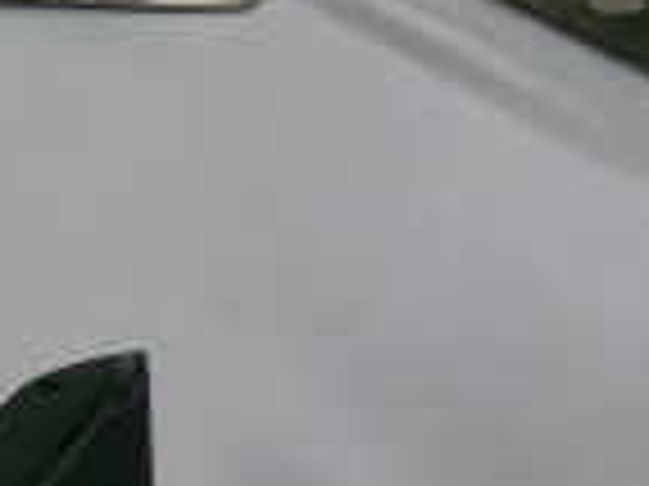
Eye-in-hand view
The estimated depth of the surface at <451, 424> from the camera is 6.4 in.
As the crow flies, the surface at <401, 483> to the surface at <34, 143> is 5.0 in.
The z-distance from the camera to the surface at <34, 143> is 9.3 in.
In the comparison between the surface at <188, 392> and the surface at <79, 174>, the closer to the camera is the surface at <188, 392>.
Looking through the camera, the surface at <306, 433> is about 6.5 in away.
The surface at <138, 84> and the surface at <401, 483> differ in depth, and the closer of them is the surface at <401, 483>.
